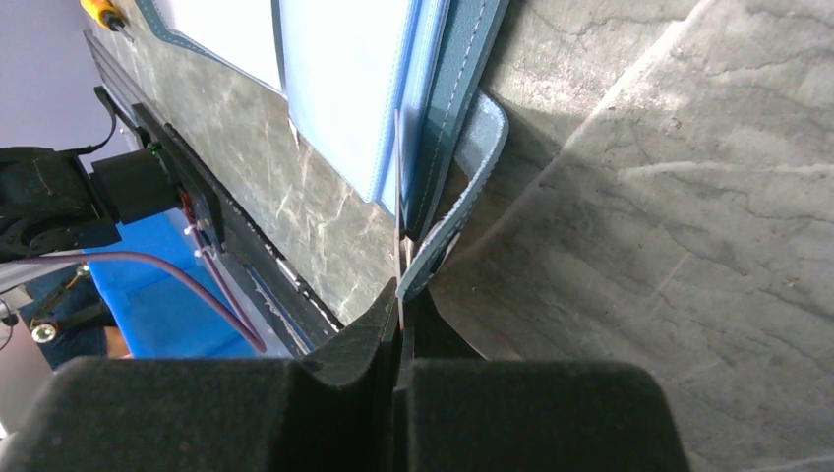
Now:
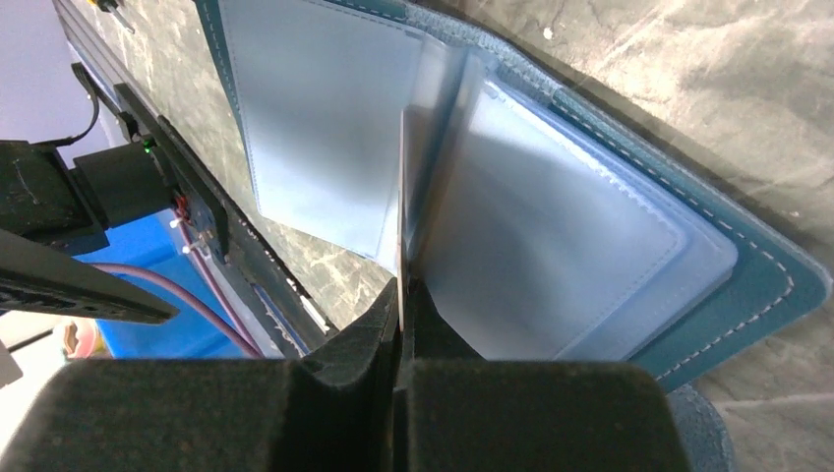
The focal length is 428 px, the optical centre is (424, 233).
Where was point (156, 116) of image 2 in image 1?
[163, 124]
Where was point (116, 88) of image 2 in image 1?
[133, 107]
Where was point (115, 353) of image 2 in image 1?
[132, 352]
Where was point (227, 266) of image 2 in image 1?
[225, 255]
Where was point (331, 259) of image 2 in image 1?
[286, 201]
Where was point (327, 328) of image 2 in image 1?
[299, 284]
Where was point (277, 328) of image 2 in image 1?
[268, 306]
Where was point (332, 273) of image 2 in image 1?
[289, 217]
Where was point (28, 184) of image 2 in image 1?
[48, 180]
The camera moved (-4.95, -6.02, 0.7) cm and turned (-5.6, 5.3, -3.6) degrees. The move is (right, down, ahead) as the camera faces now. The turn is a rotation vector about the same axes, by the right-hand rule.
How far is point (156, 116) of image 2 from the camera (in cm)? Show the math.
Match in image 1: (163, 124)
Lens distortion: small
Without the rotation = (163, 124) rotated by (5.6, -5.3, 3.6) degrees = (105, 50)
Disparity in y = 50 - 116 = -66 px
Pixels from centre = 50 - 233 = -183 px
Depth = (focal length × move down - pixels from centre × move ahead) / disparity = (428 × (-6.02) - (-183) × 0.7) / (-66) = (-2576.56 - (-128.1)) / (-66) = -2448.46 / (-66) = 37.1 cm
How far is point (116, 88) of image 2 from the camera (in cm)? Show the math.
Match in image 1: (133, 107)
Lens distortion: small
Without the rotation = (133, 107) rotated by (5.6, -5.3, 3.6) degrees = (69, 27)
Disparity in y = 27 - 88 = -61 px
Pixels from centre = 27 - 233 = -206 px
Depth = (focal length × move down - pixels from centre × move ahead) / disparity = (428 × (-6.02) - (-206) × 0.7) / (-61) = (-2576.56 - (-144.2)) / (-61) = -2432.36 / (-61) = 39.9 cm
